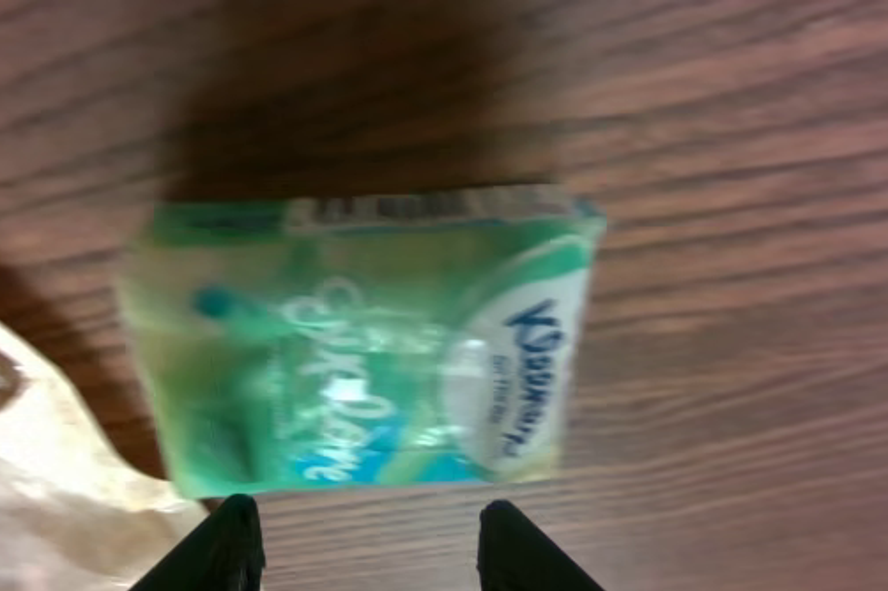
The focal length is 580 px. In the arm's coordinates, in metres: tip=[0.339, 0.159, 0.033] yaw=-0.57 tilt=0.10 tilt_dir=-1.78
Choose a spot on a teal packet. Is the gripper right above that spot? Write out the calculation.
Teal packet: pixel (354, 326)
Where the gripper would land: (372, 487)
Error right in the picture ≈ -0.003 m
Error up in the picture ≈ 0.033 m
Picture right, in the arm's axes = (cos(yaw), sin(yaw)) = (cos(-0.57), sin(-0.57)) = (0.842, -0.540)
Picture up, in the arm's axes = (-sin(yaw), cos(yaw)) = (0.540, 0.842)
Move = error right · picture right + error up · picture up = -0.003 · (0.842, -0.540) + 0.033 · (0.540, 0.842) = (0.015, 0.029) m
New position = tip + move = (0.339, 0.159) + (0.015, 0.029) = (0.354, 0.188) m
Length of the move = √(0.015² + 0.029²) = 0.033 m
Lined up (within 0.02 m)? 0.033 ≥ 0.02, so no
